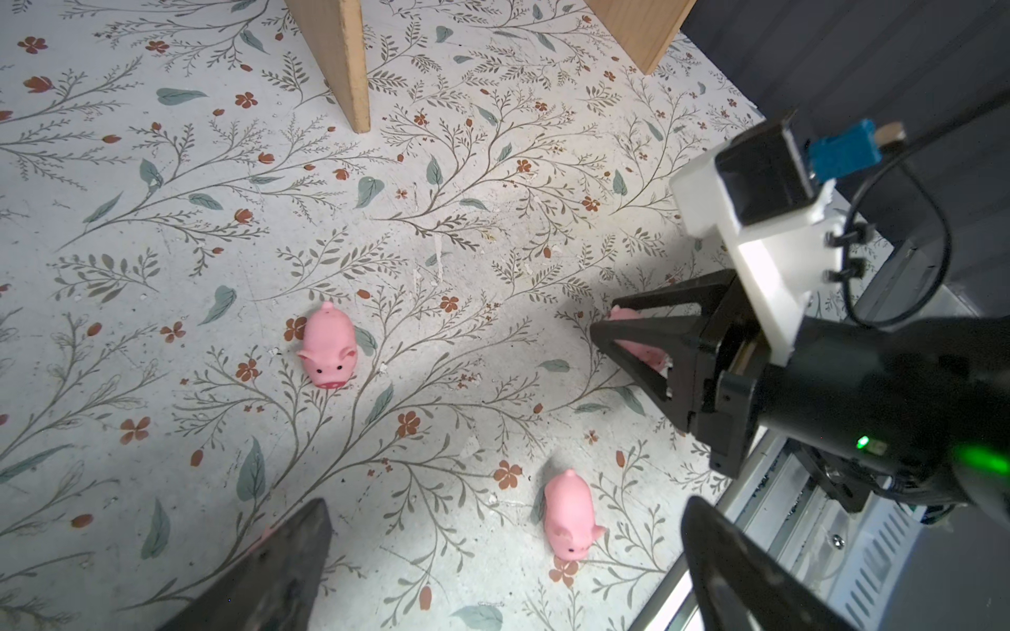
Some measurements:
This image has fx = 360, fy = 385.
For the pink pig located at (x=327, y=353), is its width over 2 centimeters?
Yes.
Report the depth value at the pink pig located at (x=327, y=353).
21.4 centimeters.
